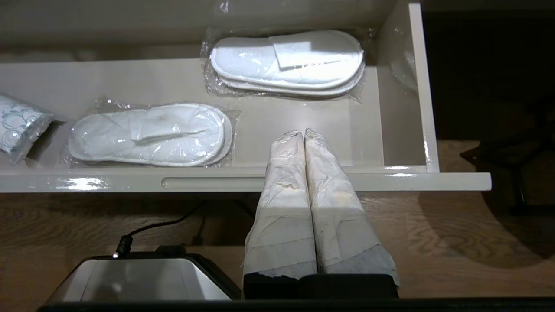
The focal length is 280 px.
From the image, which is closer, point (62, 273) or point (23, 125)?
point (23, 125)

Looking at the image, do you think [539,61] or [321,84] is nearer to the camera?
[321,84]

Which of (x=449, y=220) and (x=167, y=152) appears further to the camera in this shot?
(x=449, y=220)

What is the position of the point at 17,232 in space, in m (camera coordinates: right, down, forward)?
(-0.832, 0.238, 0.889)

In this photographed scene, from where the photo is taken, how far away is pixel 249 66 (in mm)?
508

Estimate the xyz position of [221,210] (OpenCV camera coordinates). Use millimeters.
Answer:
(-179, 165, 877)

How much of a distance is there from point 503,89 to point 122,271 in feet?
3.911

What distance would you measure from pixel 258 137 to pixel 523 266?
86.3cm

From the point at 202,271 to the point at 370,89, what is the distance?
0.505 metres

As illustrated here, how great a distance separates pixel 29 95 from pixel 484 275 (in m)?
1.192

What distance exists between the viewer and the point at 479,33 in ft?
3.072

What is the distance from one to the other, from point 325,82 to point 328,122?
0.071 metres

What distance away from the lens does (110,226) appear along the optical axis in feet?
2.895

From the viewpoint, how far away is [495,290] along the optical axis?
2.597ft

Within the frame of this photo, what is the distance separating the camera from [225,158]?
498 millimetres

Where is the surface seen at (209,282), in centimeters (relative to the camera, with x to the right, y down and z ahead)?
(-14.9, 26.7, 59.7)

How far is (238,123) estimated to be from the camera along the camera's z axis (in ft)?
1.703

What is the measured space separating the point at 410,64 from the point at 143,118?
0.431m

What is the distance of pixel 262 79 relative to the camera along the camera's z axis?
506 mm

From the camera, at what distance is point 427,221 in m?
0.828

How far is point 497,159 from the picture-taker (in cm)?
83.7
